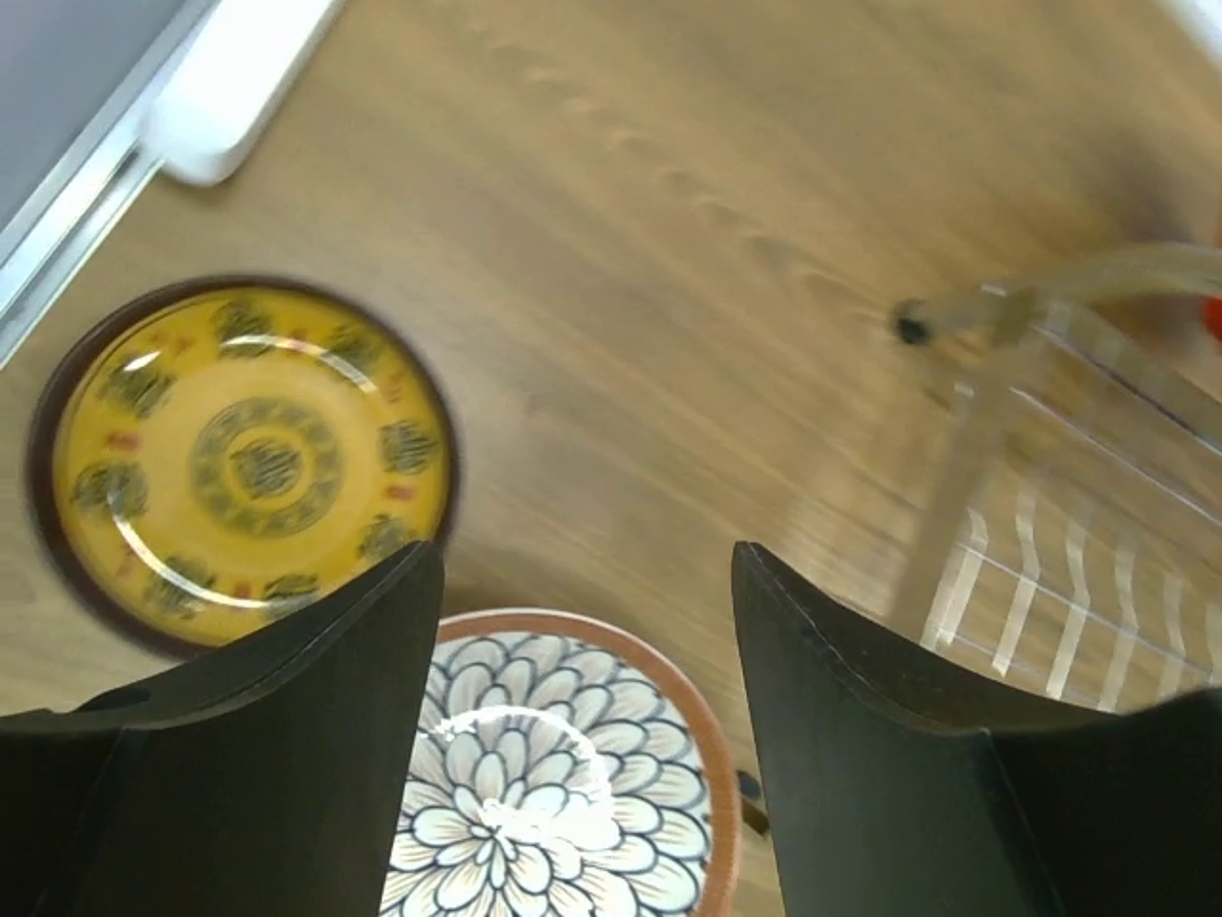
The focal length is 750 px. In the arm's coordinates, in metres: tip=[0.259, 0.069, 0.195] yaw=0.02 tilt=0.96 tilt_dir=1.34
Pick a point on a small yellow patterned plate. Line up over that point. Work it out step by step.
Small yellow patterned plate: at (239, 444)
Where the gripper would land: (458, 527)
Offset right in the image ≈ -0.085 m
Offset up in the image ≈ 0.034 m
Image right, in the arm's axes = (cos(yaw), sin(yaw)) = (cos(0.02), sin(0.02)) = (1.000, 0.020)
Image up, in the arm's axes = (-sin(yaw), cos(yaw)) = (-0.020, 1.000)
Move = offset right * image right + offset up * image up = -0.085 * (1.000, 0.020) + 0.034 * (-0.020, 1.000) = (-0.086, 0.032) m
Goal = tip + move = (0.259, 0.069) + (-0.086, 0.032) = (0.173, 0.101) m
Distance to move = sqrt((-0.086)^2 + 0.032^2) = 0.092 m
Lined up to begin with (within 0.02 m)? 0.092 >= 0.02, so no
